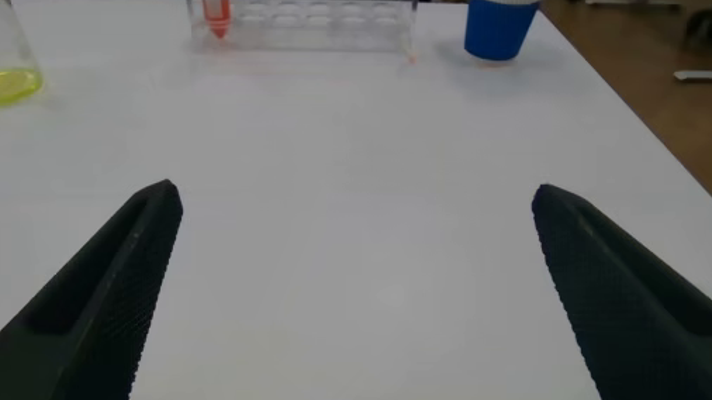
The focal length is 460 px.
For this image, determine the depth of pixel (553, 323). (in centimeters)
Around 26.9 cm.
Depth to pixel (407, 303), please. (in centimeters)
It's 27.2 cm away.
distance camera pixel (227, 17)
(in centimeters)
It's 48.6 cm away.
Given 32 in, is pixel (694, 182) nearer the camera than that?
Yes.
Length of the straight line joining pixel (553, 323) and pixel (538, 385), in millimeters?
Looks like 43 mm.
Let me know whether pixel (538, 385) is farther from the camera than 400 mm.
No.
